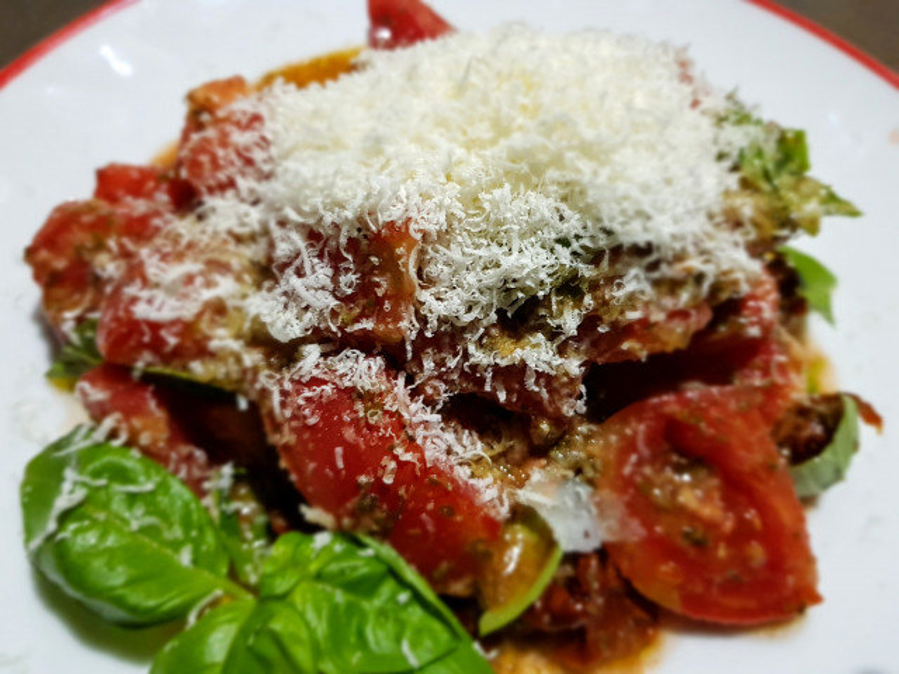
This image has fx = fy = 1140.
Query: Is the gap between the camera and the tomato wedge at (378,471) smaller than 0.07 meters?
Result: No.
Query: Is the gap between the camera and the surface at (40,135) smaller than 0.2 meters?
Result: No.
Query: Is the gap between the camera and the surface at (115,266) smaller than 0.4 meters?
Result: Yes.
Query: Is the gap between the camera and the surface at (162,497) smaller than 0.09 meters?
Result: No.
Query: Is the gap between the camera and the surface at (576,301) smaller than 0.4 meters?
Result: Yes.
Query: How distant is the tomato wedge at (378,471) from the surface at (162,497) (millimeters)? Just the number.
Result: 46
